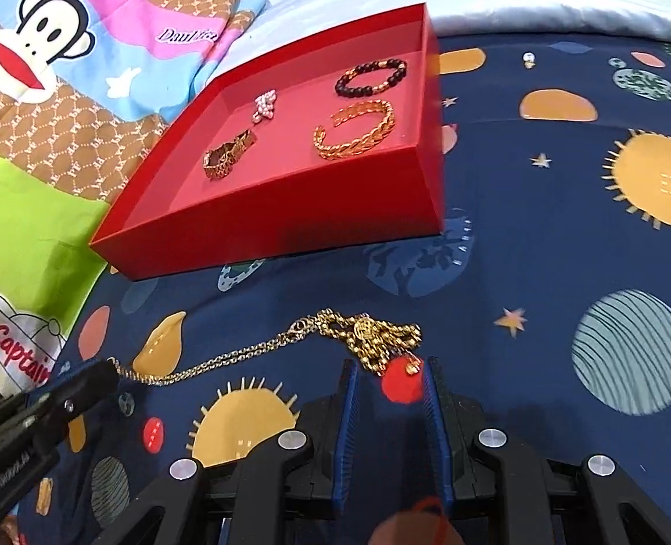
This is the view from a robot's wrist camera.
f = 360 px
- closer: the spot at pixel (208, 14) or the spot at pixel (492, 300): The spot at pixel (492, 300).
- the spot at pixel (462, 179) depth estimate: 17.0 centimeters.
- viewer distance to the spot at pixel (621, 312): 10.1 centimeters.
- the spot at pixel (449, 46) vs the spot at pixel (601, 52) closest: The spot at pixel (601, 52).
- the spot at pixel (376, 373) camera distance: 13.4 centimeters.
